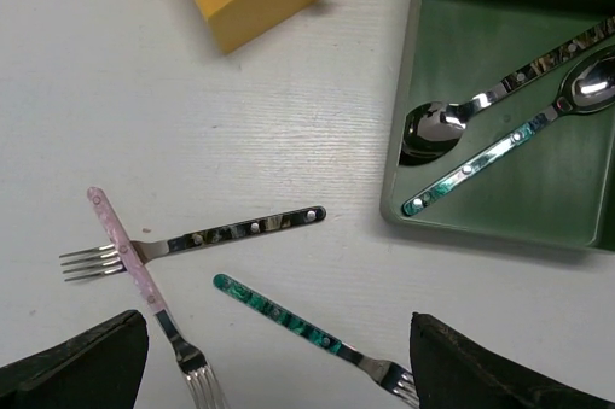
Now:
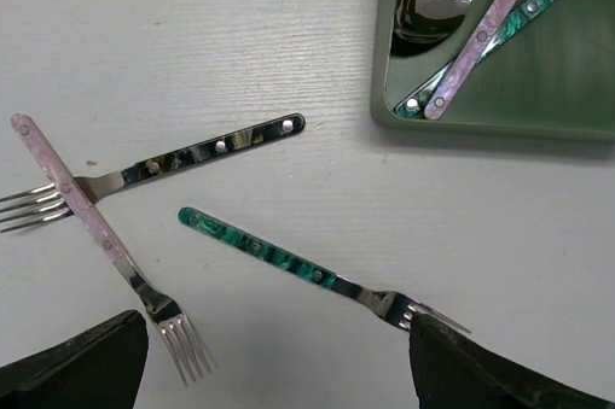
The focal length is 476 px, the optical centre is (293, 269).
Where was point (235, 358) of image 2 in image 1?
[247, 408]
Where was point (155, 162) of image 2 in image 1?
[199, 235]
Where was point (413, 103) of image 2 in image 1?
[419, 202]
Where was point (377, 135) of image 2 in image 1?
[384, 229]
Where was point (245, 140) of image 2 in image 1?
[276, 224]
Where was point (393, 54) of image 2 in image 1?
[400, 165]
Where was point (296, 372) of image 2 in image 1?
out of view
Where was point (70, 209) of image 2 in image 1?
[124, 266]
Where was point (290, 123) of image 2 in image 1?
[313, 213]
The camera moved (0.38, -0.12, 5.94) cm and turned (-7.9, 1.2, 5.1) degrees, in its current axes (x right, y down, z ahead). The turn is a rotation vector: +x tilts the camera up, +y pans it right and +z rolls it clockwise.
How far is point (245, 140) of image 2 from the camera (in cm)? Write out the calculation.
Match in image 1: (276, 224)
Lens distortion: small
Without the rotation = (276, 224) rotated by (7.9, -1.2, -5.1) degrees = (259, 159)
Disparity in y = 159 - 140 = 19 px
Pixels from centre = 159 - 269 = -110 px
Depth = (focal length * move down - pixels from centre * move ahead) / disparity = (476 * (-0.12) - (-110) * 5.94) / 19 = (-57.12 - (-653.4)) / 19 = 596.28 / 19 = 31.4 cm
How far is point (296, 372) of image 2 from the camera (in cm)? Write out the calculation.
Match in image 1: out of view, so can't triangulate
Estimated depth: about 35.1 cm
